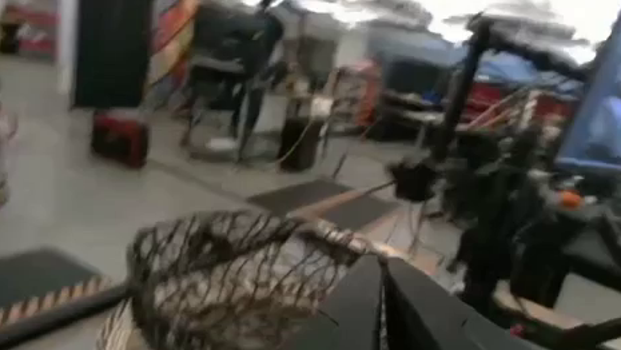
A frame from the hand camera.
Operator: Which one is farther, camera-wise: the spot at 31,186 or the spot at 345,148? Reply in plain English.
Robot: Of the spot at 31,186 and the spot at 345,148, the one with the larger depth is the spot at 345,148.
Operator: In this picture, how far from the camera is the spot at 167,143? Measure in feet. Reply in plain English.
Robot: The distance between the camera and the spot at 167,143 comes out to 14.7 feet.
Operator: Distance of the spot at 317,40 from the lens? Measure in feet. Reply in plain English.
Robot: The z-distance from the camera to the spot at 317,40 is 16.2 feet.
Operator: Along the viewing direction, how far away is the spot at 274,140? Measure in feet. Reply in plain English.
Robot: From the lens, the spot at 274,140 is about 14.8 feet away.
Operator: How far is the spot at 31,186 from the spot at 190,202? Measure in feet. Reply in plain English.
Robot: The Euclidean distance from the spot at 31,186 to the spot at 190,202 measures 3.3 feet.
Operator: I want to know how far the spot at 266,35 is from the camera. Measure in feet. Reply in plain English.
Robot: From the lens, the spot at 266,35 is about 13.8 feet away.
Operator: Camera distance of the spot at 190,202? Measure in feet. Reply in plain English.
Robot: The z-distance from the camera to the spot at 190,202 is 10.4 feet.
